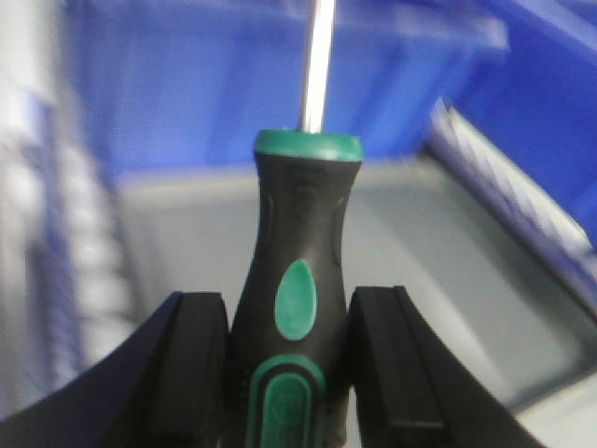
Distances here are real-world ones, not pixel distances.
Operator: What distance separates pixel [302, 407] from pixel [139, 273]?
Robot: 21.6 cm.
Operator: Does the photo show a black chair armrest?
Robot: No.
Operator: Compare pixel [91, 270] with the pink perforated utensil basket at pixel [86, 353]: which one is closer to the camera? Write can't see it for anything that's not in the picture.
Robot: can't see it
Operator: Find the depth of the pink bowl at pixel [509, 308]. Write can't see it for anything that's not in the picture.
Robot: can't see it
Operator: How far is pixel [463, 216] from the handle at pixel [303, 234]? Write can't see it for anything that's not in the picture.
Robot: 37.0 cm.
